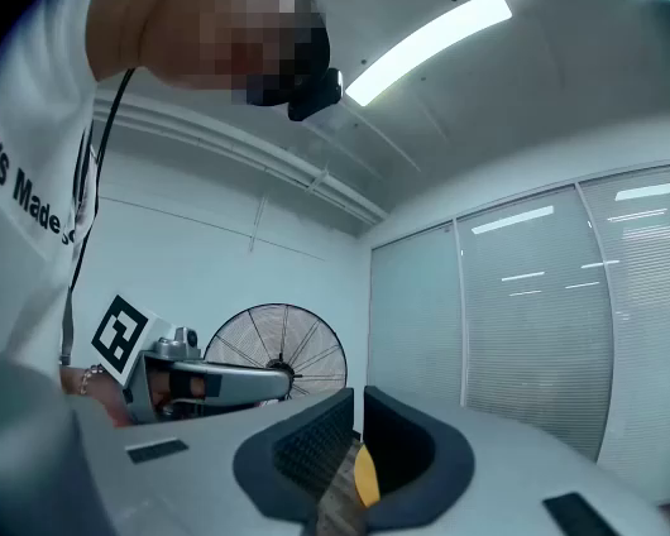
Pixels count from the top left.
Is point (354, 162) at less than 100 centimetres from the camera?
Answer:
No
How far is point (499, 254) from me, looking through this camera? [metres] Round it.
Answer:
1.20 metres
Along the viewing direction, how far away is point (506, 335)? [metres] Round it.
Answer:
1.01 metres
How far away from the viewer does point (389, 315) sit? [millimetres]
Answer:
1938 millimetres
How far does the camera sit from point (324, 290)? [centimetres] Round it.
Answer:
216 centimetres
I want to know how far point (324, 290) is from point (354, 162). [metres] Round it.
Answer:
1.82 metres
